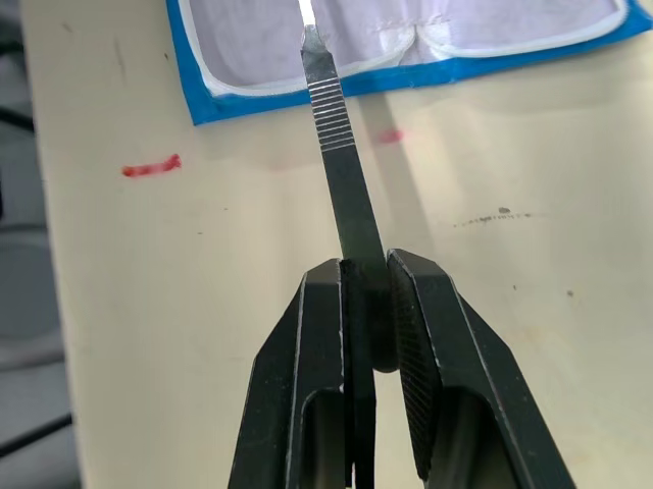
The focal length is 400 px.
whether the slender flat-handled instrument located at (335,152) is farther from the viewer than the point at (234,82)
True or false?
False.

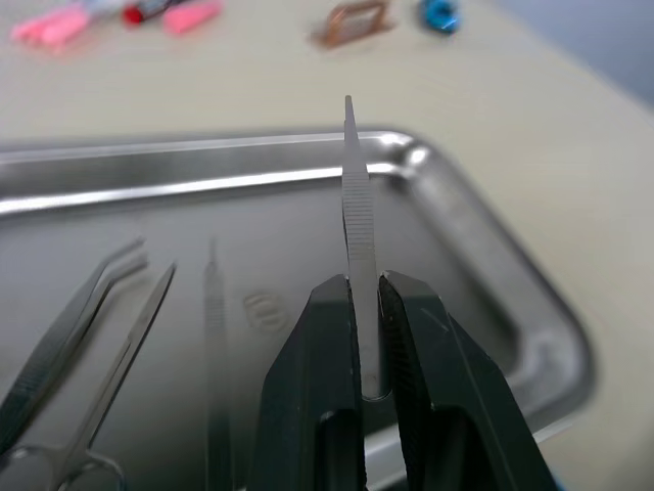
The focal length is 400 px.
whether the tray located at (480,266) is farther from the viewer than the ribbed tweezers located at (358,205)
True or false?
True.

